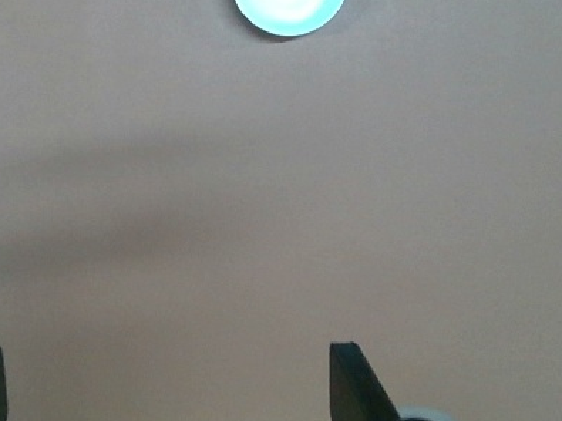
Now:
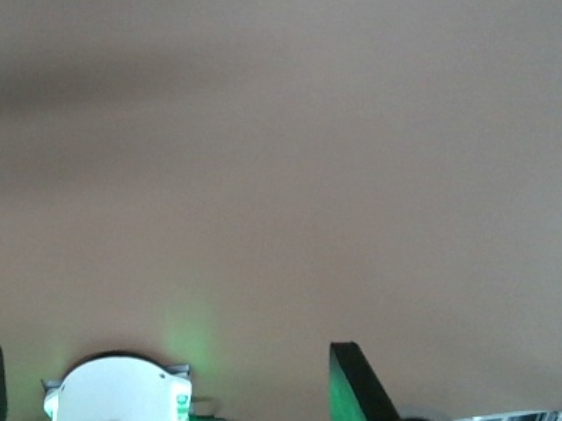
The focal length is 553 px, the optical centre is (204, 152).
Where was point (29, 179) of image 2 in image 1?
[180, 314]
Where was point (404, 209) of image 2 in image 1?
[504, 355]
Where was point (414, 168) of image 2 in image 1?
[507, 314]
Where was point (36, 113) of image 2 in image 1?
[194, 256]
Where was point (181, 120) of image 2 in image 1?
[307, 265]
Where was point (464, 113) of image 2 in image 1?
[544, 264]
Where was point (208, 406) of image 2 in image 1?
out of view
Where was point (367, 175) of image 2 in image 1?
[466, 320]
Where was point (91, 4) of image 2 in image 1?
[245, 174]
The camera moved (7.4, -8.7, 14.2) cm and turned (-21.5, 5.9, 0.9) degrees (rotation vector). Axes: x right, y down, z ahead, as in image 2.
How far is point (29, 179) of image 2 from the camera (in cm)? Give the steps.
In image 1: (180, 314)
Lens distortion: small
Corrected for the turn = (180, 314) rotated by (21.5, -5.9, -0.9) degrees = (125, 103)
Parallax in x = 125 - 29 = 96 px
Pixels from centre = 125 - 204 = -79 px
Depth = (focal length × move right - pixels from centre × move ahead) / parallax = (553 × 7.4 - (-79) × 14.2) / 96 = (4092.2 - (-1121.8)) / 96 = 5214 / 96 = 54.3 cm
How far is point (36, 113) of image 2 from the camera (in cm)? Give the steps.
In image 1: (194, 256)
Lens distortion: small
Corrected for the turn = (194, 256) rotated by (21.5, -5.9, -0.9) degrees = (136, 46)
Parallax in x = 136 - 36 = 100 px
Pixels from centre = 136 - 204 = -68 px
Depth = (focal length × move right - pixels from centre × move ahead) / parallax = (553 × 7.4 - (-68) × 14.2) / 100 = (4092.2 - (-965.6)) / 100 = 5057.8 / 100 = 50.6 cm
